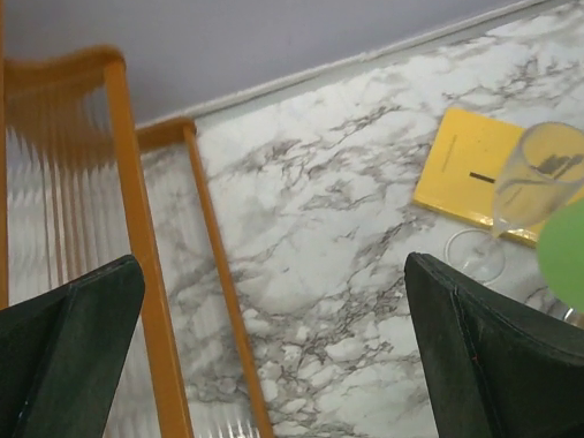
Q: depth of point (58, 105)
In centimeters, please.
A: 47.5
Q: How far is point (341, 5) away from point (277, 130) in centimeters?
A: 18.0
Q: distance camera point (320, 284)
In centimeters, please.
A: 50.5
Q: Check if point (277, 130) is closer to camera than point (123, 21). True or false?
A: false
